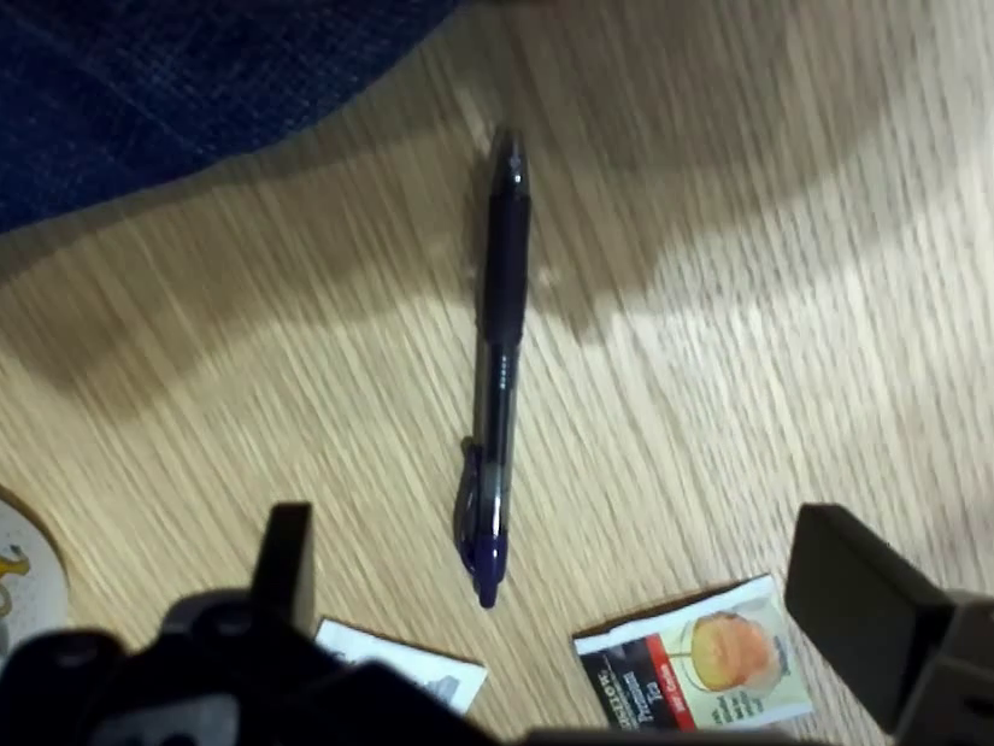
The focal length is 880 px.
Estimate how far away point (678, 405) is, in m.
0.25
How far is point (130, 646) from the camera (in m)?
0.29
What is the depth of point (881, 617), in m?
0.13
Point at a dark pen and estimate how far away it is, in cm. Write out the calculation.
Location: (480, 520)
Opposite edges: (476, 592), (510, 134)
Size in the image = √((510 - 476)² + (592 - 134)²) = 459 px
Real size ≈ 13.3 cm
Distance = focal length × real size / size in the image = 880 × 13.3 / 459 = 25.5 cm
